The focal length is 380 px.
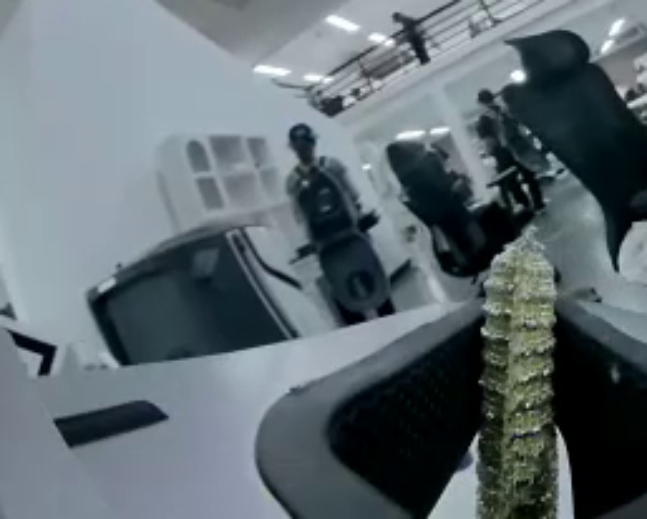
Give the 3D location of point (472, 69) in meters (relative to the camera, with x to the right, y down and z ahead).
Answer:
(2.069, -2.821, 5.012)

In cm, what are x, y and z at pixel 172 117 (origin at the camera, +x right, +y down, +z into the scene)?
(-120.4, -97.5, 300.7)

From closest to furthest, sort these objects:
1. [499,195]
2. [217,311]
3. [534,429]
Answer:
[534,429]
[217,311]
[499,195]

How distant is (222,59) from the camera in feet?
12.098

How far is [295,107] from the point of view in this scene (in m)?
4.423

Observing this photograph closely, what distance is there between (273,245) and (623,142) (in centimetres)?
146.9

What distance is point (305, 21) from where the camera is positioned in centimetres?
596.5

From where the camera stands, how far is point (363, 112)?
5.997 metres

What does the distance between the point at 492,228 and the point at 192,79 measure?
279.2 centimetres

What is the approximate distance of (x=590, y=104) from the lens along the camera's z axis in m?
0.843

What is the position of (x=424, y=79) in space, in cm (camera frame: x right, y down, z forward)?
(137.9, -270.8, 535.8)

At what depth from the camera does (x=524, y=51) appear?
0.841m

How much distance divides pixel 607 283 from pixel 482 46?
15.190 feet

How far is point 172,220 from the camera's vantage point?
2956 mm

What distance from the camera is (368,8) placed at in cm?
557.4

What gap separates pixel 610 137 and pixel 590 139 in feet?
0.279

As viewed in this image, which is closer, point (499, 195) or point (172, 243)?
point (172, 243)

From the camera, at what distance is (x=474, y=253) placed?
1.949 m

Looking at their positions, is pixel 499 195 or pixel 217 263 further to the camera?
pixel 499 195

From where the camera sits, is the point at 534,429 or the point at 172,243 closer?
the point at 534,429

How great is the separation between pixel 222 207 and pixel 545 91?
2506 millimetres

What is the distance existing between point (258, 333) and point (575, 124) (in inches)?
51.31

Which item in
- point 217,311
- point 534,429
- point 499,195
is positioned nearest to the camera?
point 534,429
